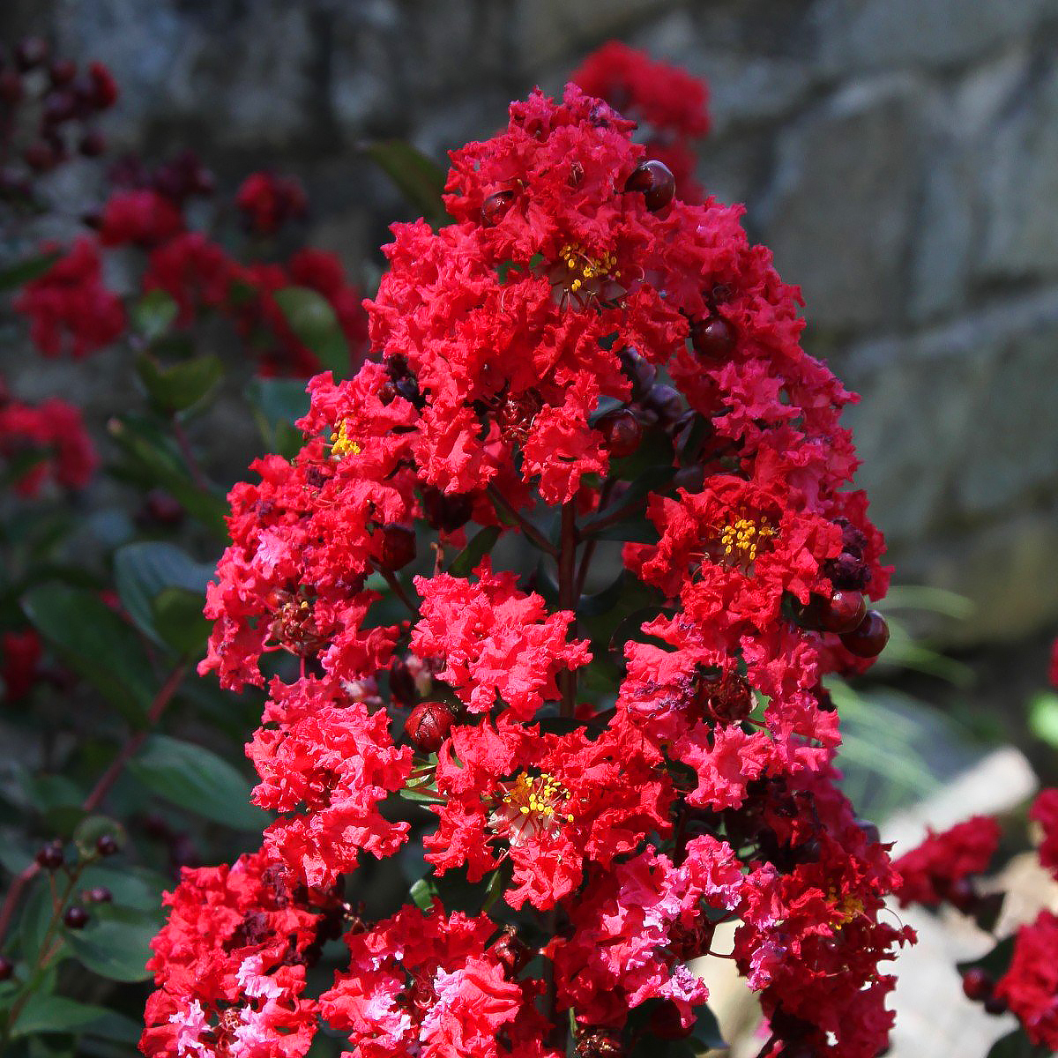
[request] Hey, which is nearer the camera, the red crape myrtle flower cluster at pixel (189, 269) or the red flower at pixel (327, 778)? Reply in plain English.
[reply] The red flower, it seems.
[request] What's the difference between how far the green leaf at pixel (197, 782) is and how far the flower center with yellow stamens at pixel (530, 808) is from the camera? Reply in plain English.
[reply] The green leaf at pixel (197, 782) is farther by 12.8 centimetres.
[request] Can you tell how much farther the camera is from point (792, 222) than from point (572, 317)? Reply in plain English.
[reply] Something like 49.6 centimetres.
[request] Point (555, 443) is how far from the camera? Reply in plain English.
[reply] It's 36.6 centimetres away.
